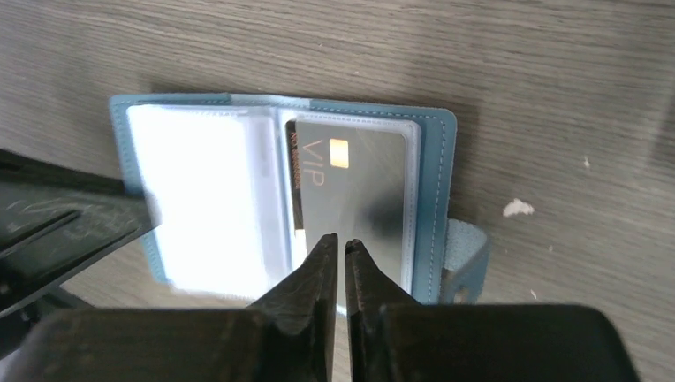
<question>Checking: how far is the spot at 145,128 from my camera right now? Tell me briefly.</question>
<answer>In this image, the depth of the spot at 145,128 is roughly 17.3cm.</answer>
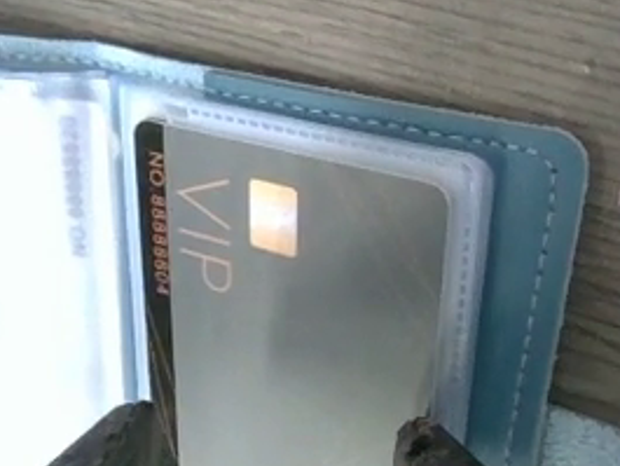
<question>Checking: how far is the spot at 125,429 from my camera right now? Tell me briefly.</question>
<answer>In this image, the depth of the spot at 125,429 is roughly 13.4cm.</answer>
